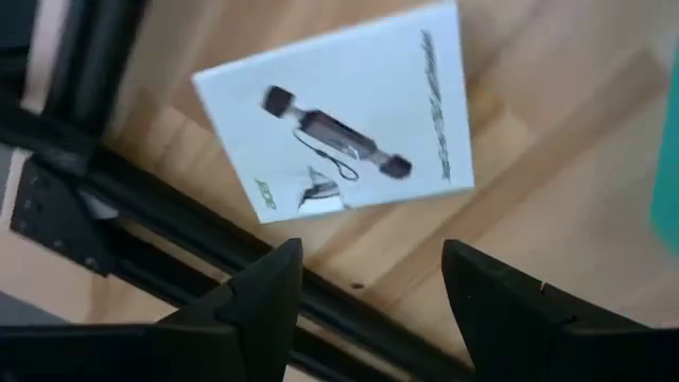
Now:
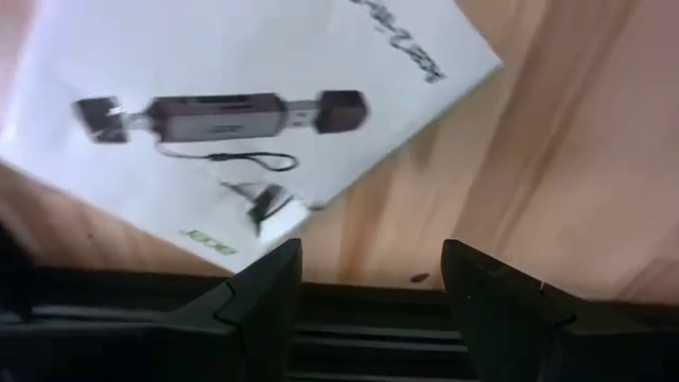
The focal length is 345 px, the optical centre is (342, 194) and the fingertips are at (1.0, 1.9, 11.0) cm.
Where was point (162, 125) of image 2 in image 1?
[307, 122]
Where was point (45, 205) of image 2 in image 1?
[161, 112]
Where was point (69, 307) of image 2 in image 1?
[117, 182]
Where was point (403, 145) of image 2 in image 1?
[411, 199]
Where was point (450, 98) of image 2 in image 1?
[445, 190]
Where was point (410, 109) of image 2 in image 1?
[426, 185]
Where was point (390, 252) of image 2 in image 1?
[354, 260]
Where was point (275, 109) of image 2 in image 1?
[369, 148]
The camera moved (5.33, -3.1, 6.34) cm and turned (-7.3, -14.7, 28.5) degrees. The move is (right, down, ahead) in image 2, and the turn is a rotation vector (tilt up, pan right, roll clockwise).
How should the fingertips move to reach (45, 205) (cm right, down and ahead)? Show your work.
In image 1: (161, 112)
Lens distortion: small
Without the rotation = (161, 112) rotated by (7.3, 14.7, -28.5) degrees = (232, 146)
Parallax in x = 232 - 45 = 187 px
Pixels from centre = 232 - 342 = -110 px
Depth = (focal length × move right - pixels from centre × move ahead) / parallax = (345 × 5.33 - (-110) × 6.34) / 187 = (1838.85 - (-697.4)) / 187 = 2536.25 / 187 = 13.6 cm
Right of the camera ≈ -11.9 cm
Down from the camera ≈ 0.4 cm
Offset = (right, down, depth) - fingertips = (-11.9, 0.4, 13.6) - (1.0, 1.9, 11.0) = (-12.9, -1.5, 2.6) cm
Would closing now pinch that exact spot? no
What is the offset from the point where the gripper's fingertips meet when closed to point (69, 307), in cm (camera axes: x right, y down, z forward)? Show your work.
In image 1: (117, 182)
Lens distortion: small
Without the rotation = (117, 182) rotated by (7.3, 14.7, -28.5) degrees = (233, 219)
Parallax in x = 233 - 69 = 164 px
Pixels from centre = 233 - 342 = -109 px
Depth = (focal length × move right - pixels from centre × move ahead) / parallax = (345 × 5.33 - (-109) × 6.34) / 164 = (1838.85 - (-691.06)) / 164 = 2529.91 / 164 = 15.4 cm
Right of the camera ≈ -12.4 cm
Down from the camera ≈ 5.1 cm
Offset = (right, down, depth) - fingertips = (-12.4, 5.1, 15.4) - (1.0, 1.9, 11.0) = (-13.4, 3.2, 4.4) cm
Would closing now pinch that exact spot? no
